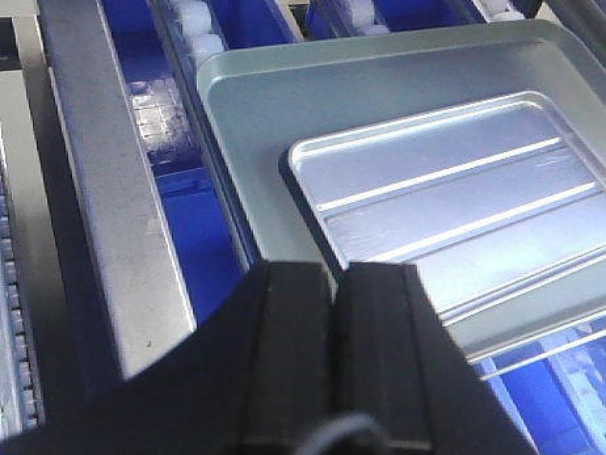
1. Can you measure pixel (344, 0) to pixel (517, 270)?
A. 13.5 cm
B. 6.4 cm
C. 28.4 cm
C. 28.4 cm
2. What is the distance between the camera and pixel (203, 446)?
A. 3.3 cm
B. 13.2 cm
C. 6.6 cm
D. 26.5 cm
C. 6.6 cm
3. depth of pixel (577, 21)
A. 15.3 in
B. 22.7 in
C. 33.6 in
B. 22.7 in
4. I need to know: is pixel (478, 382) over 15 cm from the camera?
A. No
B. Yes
A. No
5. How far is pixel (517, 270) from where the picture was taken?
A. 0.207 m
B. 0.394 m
B. 0.394 m
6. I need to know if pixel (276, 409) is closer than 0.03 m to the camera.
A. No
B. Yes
A. No
